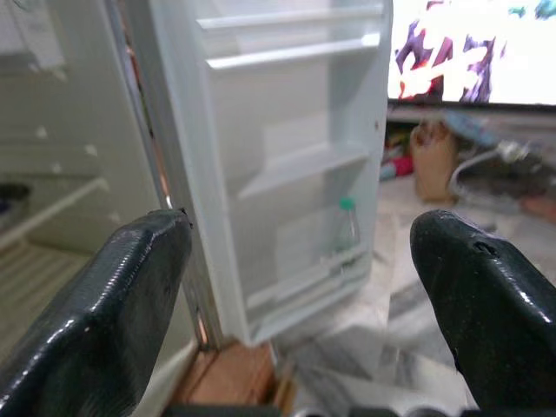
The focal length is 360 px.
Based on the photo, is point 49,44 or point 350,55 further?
point 350,55

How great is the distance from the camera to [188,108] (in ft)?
1.582

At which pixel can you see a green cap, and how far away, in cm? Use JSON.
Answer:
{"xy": [347, 203], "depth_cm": 78.6}

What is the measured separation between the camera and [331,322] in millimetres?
1148

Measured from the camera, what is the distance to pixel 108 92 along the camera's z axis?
0.506m

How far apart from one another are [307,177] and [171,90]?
1.087 ft

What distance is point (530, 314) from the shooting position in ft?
0.198

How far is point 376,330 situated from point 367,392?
8.38 inches

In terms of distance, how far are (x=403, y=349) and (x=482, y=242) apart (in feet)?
3.639

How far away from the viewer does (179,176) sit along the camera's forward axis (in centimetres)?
57.3

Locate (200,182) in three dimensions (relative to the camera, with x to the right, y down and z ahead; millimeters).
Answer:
(-124, -44, 544)

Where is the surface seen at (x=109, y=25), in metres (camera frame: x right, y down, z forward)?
(-0.223, -0.243, 0.453)

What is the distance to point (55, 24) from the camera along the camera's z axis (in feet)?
1.535

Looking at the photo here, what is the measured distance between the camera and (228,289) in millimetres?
655

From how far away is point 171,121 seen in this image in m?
0.522

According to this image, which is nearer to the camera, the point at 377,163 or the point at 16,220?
the point at 16,220

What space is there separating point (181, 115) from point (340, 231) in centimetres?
47.1

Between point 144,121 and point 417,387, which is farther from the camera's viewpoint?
point 417,387
